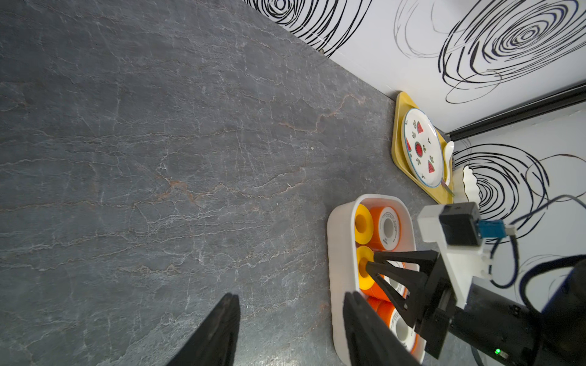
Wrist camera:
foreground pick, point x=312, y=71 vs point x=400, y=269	Point x=400, y=269.
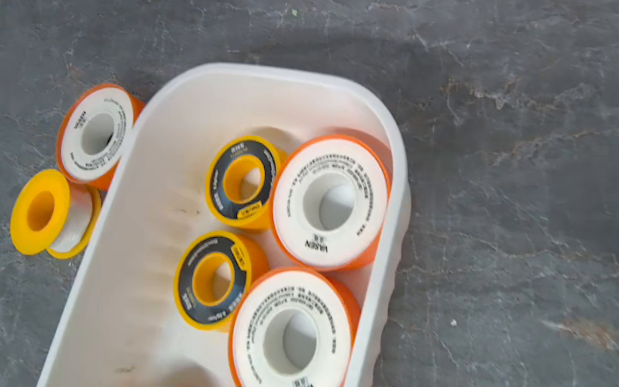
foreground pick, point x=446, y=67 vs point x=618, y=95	Point x=618, y=95.
